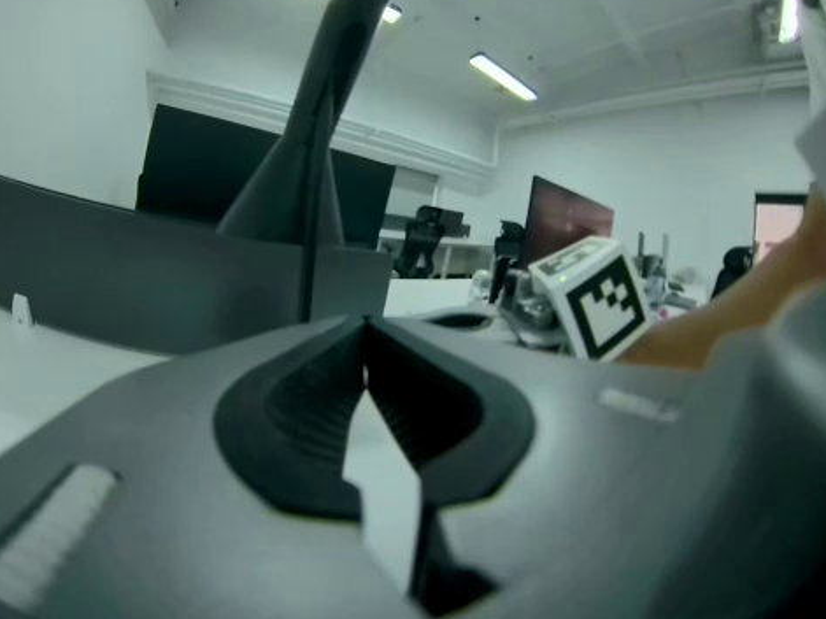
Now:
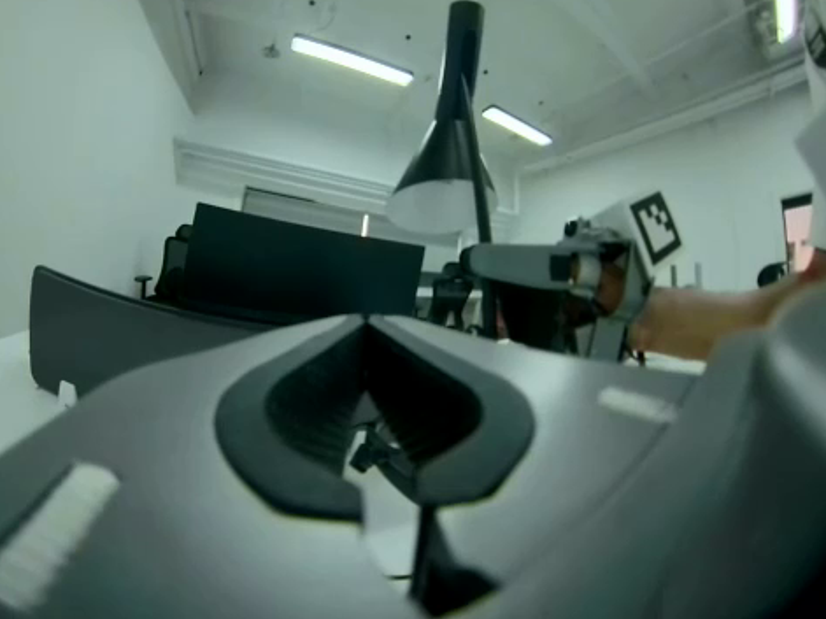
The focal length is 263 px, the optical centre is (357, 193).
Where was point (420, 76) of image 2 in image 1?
[408, 14]
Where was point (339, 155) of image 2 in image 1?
hidden
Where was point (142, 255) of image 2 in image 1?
[117, 192]
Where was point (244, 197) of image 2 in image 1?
hidden
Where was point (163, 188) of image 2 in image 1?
[135, 122]
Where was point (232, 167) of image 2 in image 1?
[207, 102]
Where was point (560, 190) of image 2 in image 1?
[540, 148]
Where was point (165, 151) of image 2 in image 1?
[137, 84]
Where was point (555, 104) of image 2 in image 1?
[544, 61]
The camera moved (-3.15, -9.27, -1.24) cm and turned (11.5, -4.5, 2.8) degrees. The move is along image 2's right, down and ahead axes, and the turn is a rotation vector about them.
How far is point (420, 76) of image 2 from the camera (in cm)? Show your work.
In image 1: (408, 14)
Lens distortion: too large to triangulate
Estimated depth ≈ 331.7 cm
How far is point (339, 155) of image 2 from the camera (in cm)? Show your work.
In image 1: hidden, so can't triangulate
Estimated depth ≈ 377.7 cm
